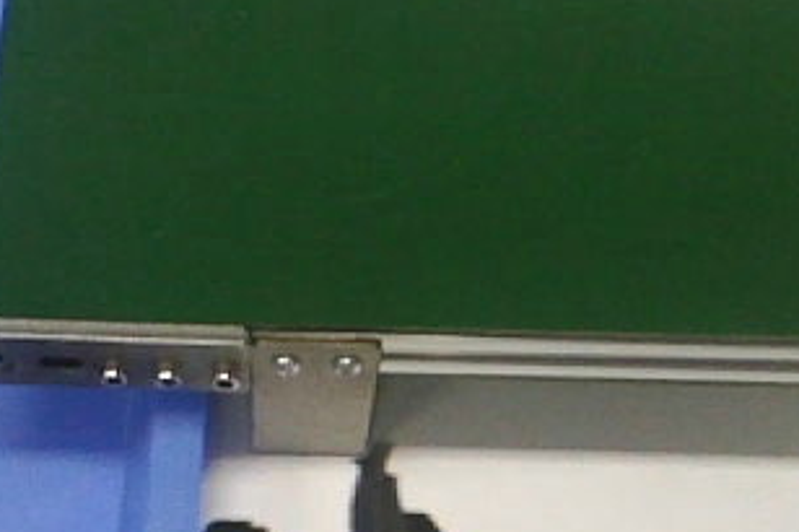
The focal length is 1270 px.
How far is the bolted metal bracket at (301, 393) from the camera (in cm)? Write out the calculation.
Actual span: about 3.3 cm
Endpoints: (253, 391), (374, 397)
Span in the image = sqrt((374 - 253)^2 + (397 - 391)^2) = 121 px
Depth = focal length * actual span / span in the image = 1270 * 3.3 / 121 = 34.6 cm
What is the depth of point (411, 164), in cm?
35.0
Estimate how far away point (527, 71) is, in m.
0.370
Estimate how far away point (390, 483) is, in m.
0.120
